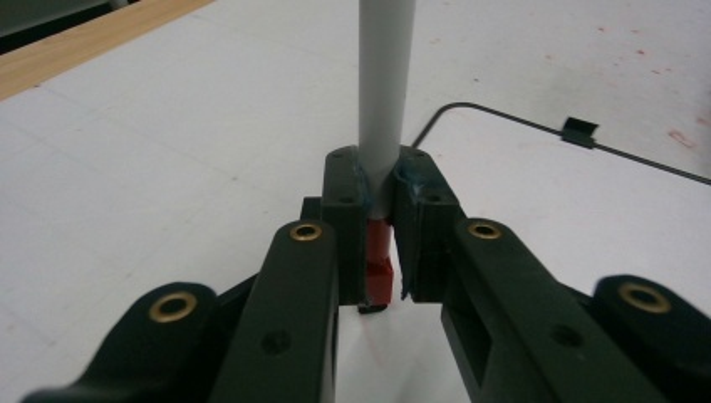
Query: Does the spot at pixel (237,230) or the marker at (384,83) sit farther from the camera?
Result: The spot at pixel (237,230) lies farther out.
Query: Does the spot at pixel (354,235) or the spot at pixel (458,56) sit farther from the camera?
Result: The spot at pixel (458,56) lies farther out.
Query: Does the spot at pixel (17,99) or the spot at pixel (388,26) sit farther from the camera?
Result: The spot at pixel (17,99) lies farther out.
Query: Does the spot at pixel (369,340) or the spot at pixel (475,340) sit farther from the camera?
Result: The spot at pixel (369,340) lies farther out.
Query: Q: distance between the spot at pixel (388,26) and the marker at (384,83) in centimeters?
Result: About 1.2 centimetres, straight-line.
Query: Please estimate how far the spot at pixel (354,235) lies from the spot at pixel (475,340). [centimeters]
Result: Roughly 3.3 centimetres.
